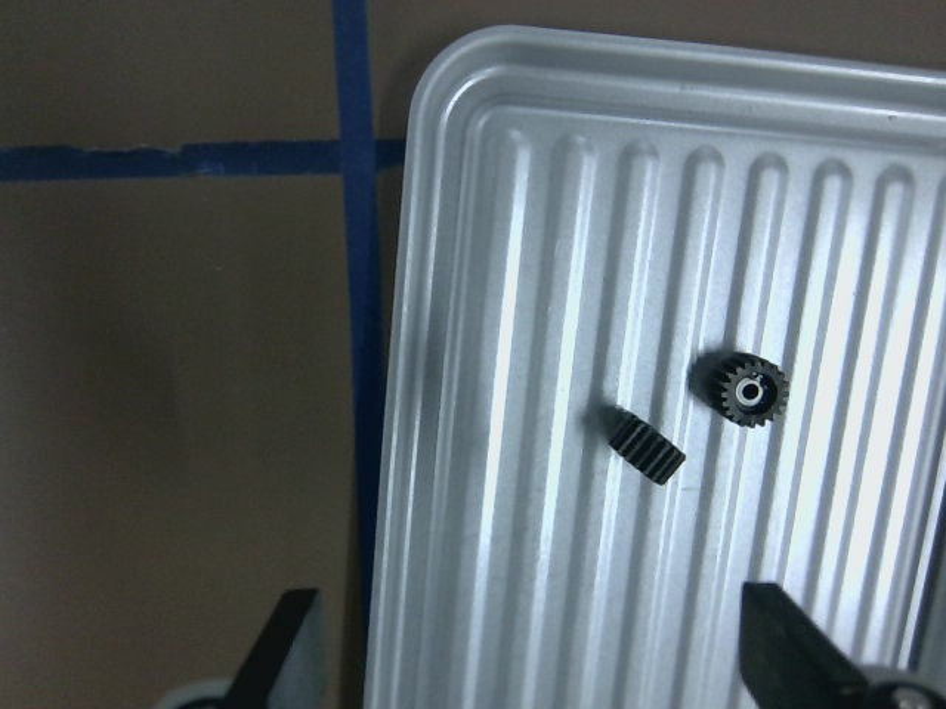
**fingers to the bearing gear near column 747, row 387 how far
In cm, please. Just the number.**
10

